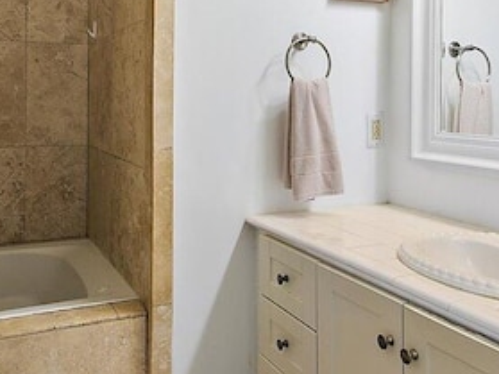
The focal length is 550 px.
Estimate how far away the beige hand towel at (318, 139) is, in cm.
178.6
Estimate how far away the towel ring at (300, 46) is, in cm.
187.5
